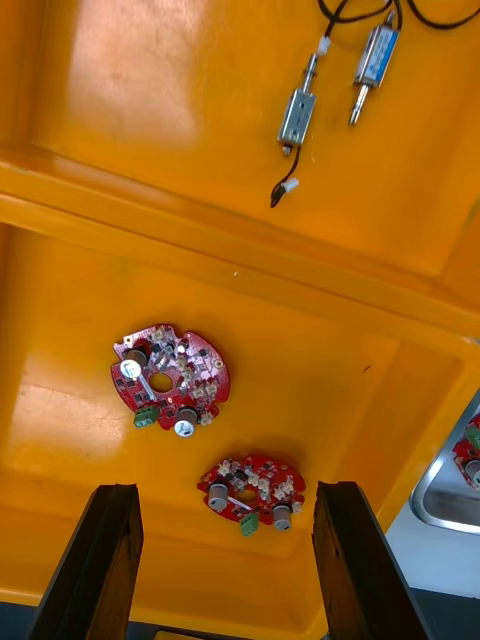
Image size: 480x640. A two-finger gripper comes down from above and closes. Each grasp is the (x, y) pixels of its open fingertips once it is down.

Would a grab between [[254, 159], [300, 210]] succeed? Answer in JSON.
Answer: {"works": true}

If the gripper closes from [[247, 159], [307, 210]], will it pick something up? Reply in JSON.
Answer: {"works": true}

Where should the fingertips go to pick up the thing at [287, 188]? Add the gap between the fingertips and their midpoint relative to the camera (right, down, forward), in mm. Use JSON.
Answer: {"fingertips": [[258, 172], [291, 204]], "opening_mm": 29, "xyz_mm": [28, -76, 244]}

